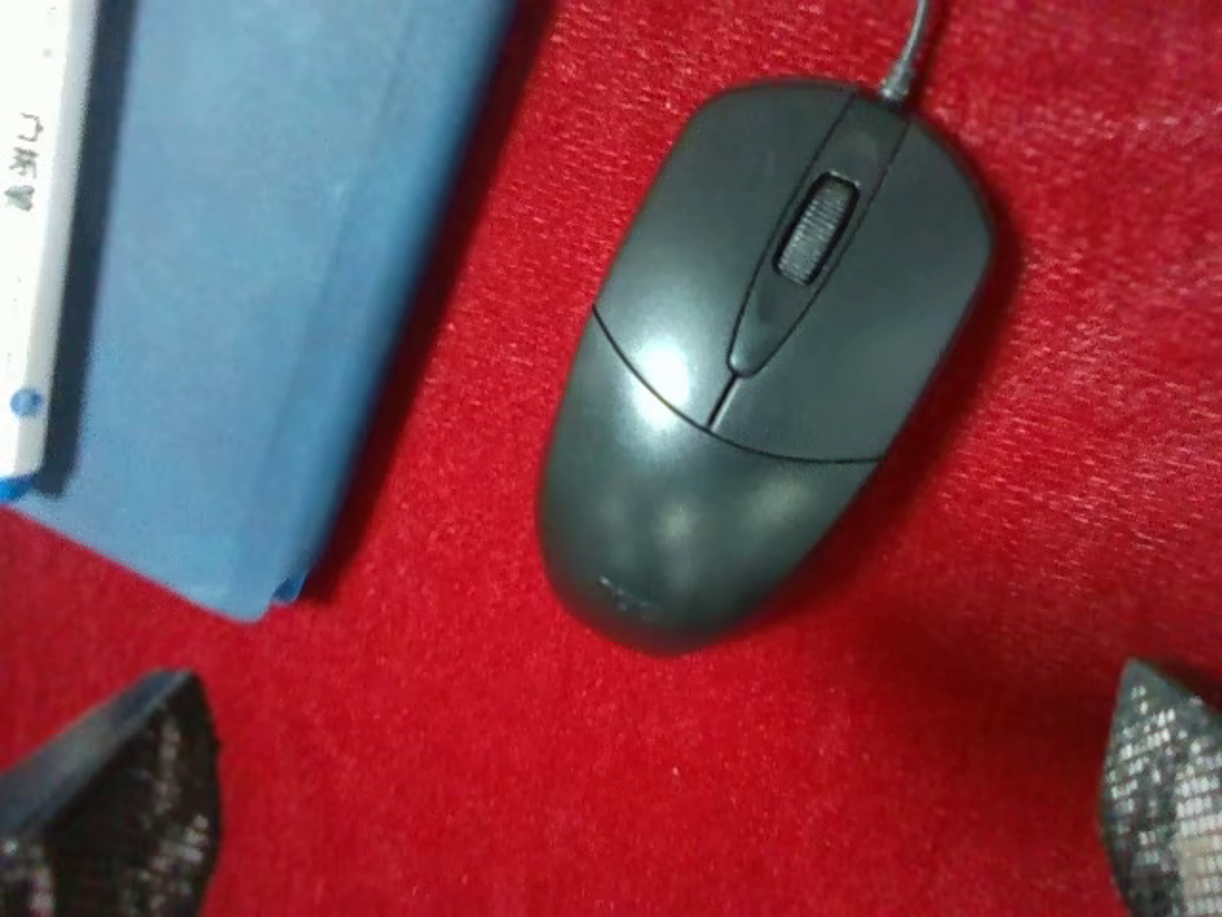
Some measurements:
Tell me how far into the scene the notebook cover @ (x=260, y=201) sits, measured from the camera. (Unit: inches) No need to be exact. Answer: 9 inches
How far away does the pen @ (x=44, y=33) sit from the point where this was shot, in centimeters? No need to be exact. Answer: 21 centimeters
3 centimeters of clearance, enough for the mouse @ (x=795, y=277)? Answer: No
